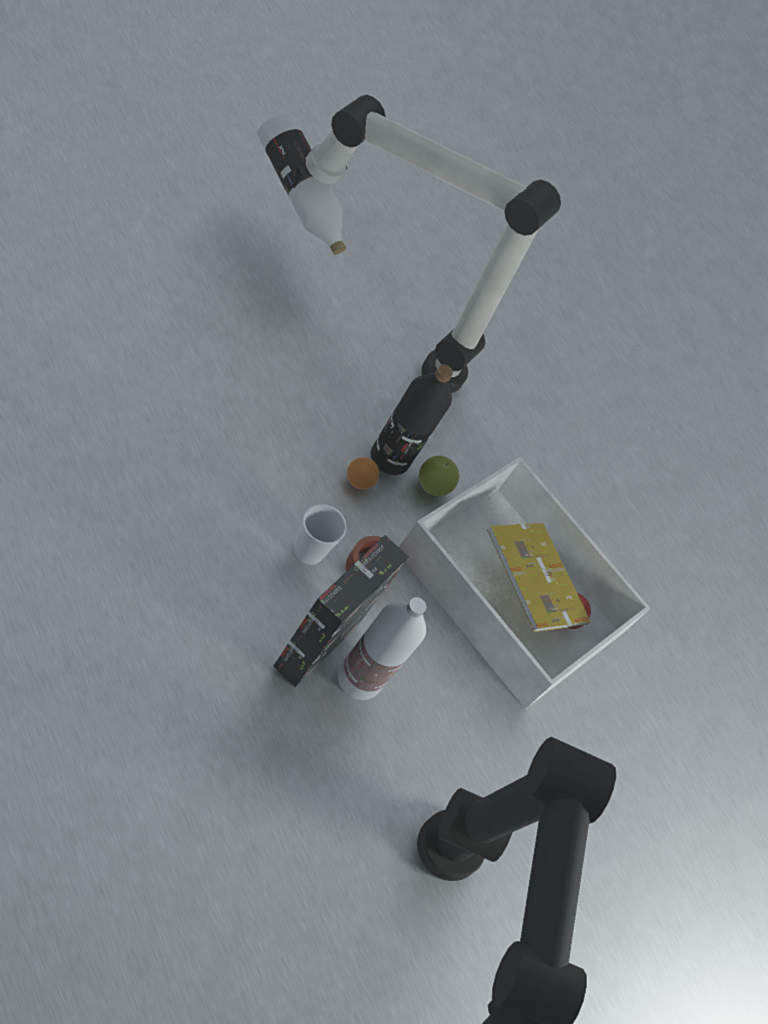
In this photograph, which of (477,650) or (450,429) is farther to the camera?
(450,429)

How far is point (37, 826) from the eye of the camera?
7.453ft

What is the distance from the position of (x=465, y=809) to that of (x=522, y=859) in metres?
0.256

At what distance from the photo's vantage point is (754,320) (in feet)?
11.356

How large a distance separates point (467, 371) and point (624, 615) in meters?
0.630

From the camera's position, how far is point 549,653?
9.075 feet

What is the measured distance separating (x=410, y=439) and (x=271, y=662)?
52.6cm

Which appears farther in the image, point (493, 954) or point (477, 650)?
point (477, 650)

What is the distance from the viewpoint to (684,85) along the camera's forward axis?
384.6cm

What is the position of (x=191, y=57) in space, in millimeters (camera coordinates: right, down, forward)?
(-450, -1061, 3264)

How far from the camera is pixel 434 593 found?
273.9 centimetres

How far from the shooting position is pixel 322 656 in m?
2.516

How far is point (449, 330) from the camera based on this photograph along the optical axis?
10.197 feet

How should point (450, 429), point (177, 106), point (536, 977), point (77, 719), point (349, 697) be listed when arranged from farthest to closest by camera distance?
point (177, 106), point (450, 429), point (349, 697), point (77, 719), point (536, 977)

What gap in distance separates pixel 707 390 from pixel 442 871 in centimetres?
141.1

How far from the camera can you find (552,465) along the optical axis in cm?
301.3

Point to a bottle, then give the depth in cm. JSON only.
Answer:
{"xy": [383, 649], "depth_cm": 241.3}

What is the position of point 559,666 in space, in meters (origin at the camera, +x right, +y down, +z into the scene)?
(0.346, 0.305, 2.759)
